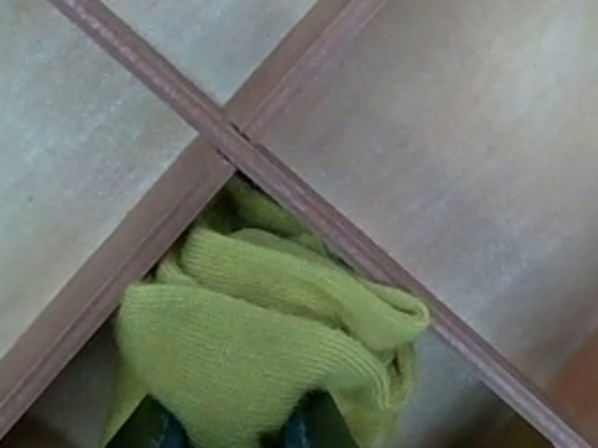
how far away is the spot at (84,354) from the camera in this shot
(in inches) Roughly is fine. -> The spot at (84,354) sits about 8 inches away.
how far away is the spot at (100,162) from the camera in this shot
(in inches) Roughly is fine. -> The spot at (100,162) sits about 8 inches away.
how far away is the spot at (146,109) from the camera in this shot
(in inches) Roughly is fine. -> The spot at (146,109) sits about 8 inches away.
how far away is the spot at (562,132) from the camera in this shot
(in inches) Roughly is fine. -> The spot at (562,132) sits about 8 inches away.
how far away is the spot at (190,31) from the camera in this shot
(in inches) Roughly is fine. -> The spot at (190,31) sits about 8 inches away.
